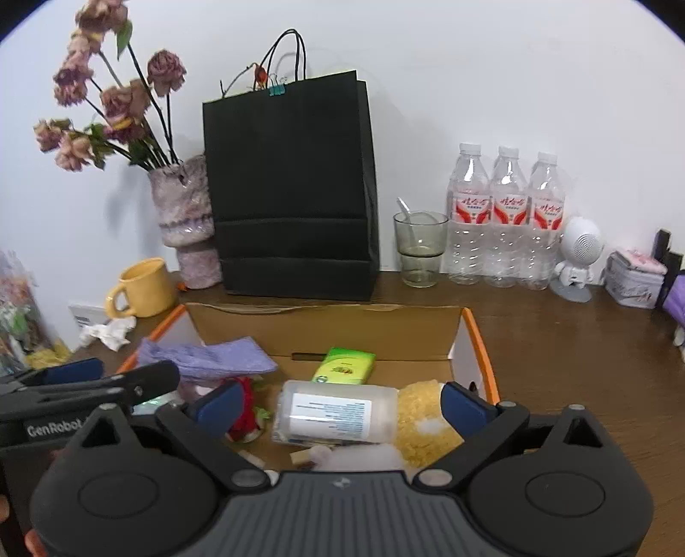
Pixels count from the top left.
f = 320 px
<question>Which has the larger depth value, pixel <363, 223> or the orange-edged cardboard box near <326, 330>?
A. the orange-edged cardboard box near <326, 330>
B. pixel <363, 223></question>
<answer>B</answer>
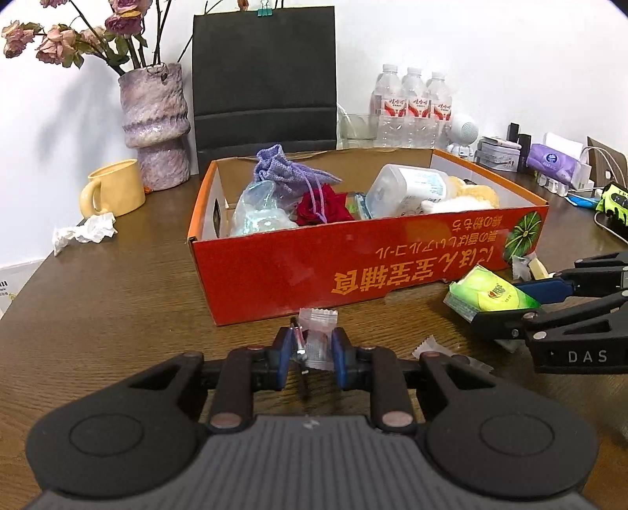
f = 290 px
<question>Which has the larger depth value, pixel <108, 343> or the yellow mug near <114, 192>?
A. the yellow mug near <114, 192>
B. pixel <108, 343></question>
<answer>A</answer>
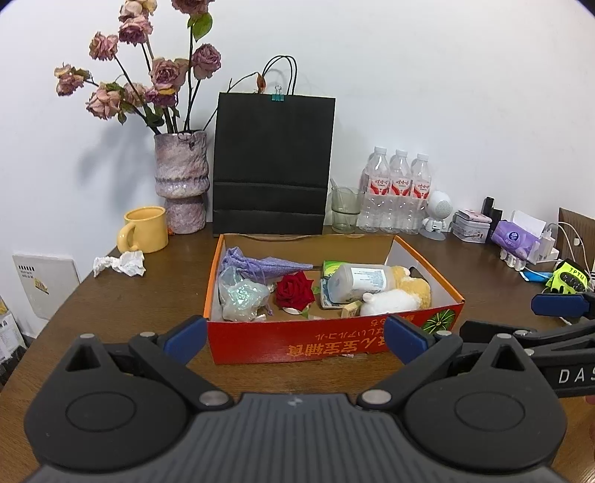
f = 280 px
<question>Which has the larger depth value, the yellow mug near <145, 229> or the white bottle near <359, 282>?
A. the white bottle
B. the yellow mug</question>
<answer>B</answer>
